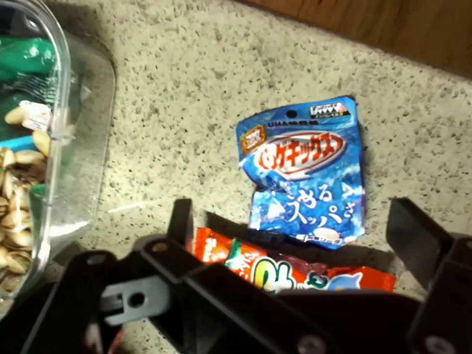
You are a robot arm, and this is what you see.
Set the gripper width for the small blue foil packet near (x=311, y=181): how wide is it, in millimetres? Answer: 70mm
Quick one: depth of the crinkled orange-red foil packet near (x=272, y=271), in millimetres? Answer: 252mm
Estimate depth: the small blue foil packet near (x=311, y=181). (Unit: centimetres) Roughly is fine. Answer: 23cm
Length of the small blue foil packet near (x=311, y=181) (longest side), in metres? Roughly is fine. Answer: 0.10m
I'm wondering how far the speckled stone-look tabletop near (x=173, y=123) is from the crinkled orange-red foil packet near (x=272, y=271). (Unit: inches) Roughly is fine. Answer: 5in
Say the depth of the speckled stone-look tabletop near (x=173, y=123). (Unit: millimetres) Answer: 276mm
